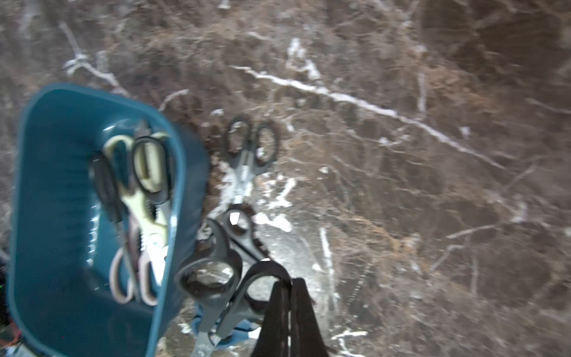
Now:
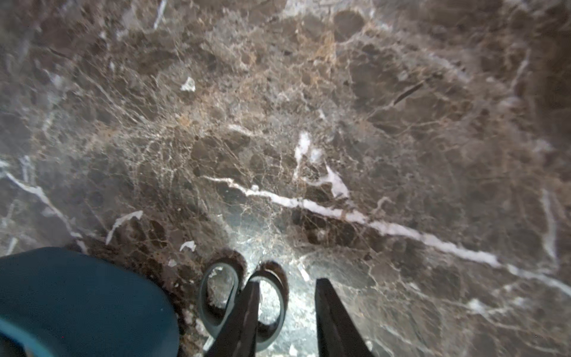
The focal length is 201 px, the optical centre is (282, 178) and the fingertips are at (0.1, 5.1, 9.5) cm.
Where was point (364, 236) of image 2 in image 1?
[326, 102]
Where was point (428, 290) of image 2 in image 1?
[359, 133]
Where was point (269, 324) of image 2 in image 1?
[265, 161]
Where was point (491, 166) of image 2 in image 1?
[396, 60]
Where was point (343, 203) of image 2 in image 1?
[315, 82]
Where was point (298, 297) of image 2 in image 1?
[285, 142]
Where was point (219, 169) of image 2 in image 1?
[241, 60]
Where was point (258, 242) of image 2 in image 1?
[263, 108]
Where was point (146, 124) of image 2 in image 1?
[194, 30]
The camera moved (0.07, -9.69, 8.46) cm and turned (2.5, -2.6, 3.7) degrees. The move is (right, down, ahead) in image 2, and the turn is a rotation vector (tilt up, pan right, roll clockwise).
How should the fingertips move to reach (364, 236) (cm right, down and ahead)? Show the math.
Same point in image 1: (326, 102)
Lens distortion: small, but non-square pixels can throw off triangulation
Depth ≈ 11.7 cm
Right of the camera ≈ 4.8 cm
Down from the camera ≈ 3.2 cm
Offset = (right, down, depth) − fingertips = (4.8, 3.2, 11.7) − (0.1, 5.1, 9.5) = (4.7, -1.9, 2.2) cm
Would the fingertips close on that exact spot? no
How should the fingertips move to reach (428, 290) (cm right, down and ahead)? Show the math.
Same point in image 1: (359, 133)
Lens distortion: small
With the camera's turn undone = (359, 133) rotated by (-2.5, 2.6, -3.7) degrees = (366, 136)
Shift in y = 136 − 290 = -154 px
Pixels from centre = 136 − 178 = -42 px
Depth = (focal length × move down − pixels from centre × move ahead) ÷ shift = (201 × (-9.69) − (-42) × 8.46) ÷ (-154) = (-1947.69 − (-355.32)) ÷ (-154) = -1592.37 ÷ (-154) = 10.3 cm
Right of the camera ≈ 7.5 cm
Down from the camera ≈ 5.3 cm
Offset = (right, down, depth) − fingertips = (7.5, 5.3, 10.3) − (0.1, 5.1, 9.5) = (7.4, 0.2, 0.8) cm
Would the fingertips close on that exact spot? no
